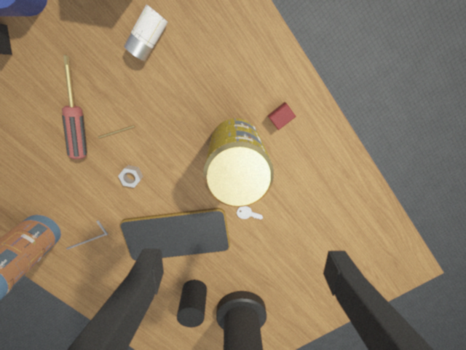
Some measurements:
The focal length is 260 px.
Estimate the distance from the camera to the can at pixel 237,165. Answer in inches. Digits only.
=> 9.1
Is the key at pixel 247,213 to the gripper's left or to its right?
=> right
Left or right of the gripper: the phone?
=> left
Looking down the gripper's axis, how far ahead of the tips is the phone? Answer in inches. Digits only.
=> 8.4
